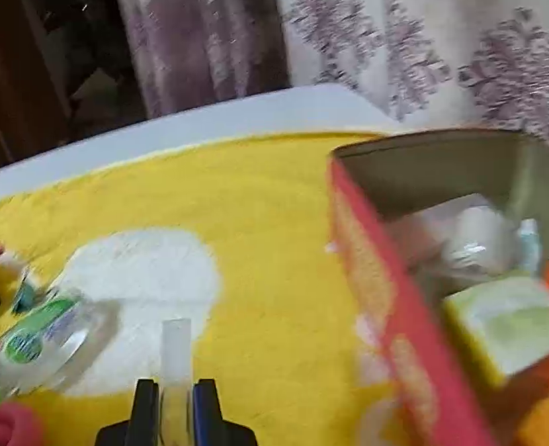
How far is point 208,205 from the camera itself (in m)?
0.328

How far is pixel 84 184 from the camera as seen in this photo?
0.404 meters

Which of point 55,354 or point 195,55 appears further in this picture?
point 195,55

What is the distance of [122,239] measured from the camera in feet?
0.991

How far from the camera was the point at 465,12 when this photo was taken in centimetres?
30.2

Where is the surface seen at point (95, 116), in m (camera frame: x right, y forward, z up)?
(-1.268, 2.737, 0.832)

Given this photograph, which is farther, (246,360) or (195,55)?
(195,55)

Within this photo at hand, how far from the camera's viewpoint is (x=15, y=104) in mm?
1378

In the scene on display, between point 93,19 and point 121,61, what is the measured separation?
1.683 feet

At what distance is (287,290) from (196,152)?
0.763ft

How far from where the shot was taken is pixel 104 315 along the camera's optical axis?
234 millimetres

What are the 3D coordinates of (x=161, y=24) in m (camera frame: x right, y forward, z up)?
(-0.175, 0.637, 0.356)

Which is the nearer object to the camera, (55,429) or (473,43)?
(55,429)

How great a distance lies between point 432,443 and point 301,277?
0.439ft

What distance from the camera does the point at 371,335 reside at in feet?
0.667

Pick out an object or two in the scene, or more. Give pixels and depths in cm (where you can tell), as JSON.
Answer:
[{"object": "sanitizer bottle", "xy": [42, 340], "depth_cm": 19.1}, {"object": "pale green block", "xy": [512, 327], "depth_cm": 13.9}, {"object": "red box", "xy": [393, 340], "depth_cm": 17.4}, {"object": "small clear tube", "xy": [178, 366]}]

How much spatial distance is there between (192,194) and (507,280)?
26.1 cm

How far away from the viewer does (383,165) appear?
0.871 feet
